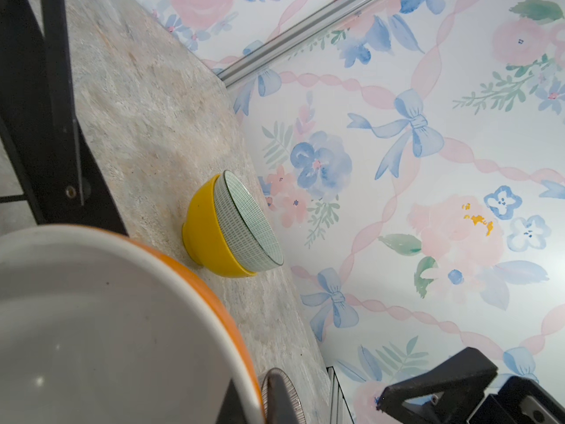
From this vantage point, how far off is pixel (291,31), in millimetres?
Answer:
652
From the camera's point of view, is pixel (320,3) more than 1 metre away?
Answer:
no
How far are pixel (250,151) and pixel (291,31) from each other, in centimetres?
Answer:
25.9
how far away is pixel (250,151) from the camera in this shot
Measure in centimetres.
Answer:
71.8
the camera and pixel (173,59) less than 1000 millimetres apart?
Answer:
yes
